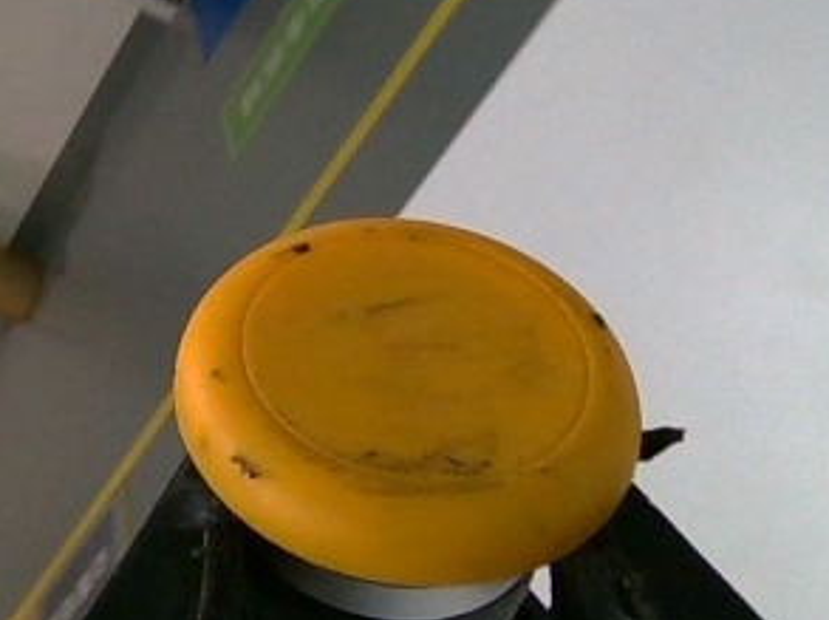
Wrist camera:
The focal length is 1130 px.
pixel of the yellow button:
(x=408, y=392)
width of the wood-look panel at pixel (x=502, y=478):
Not in this picture
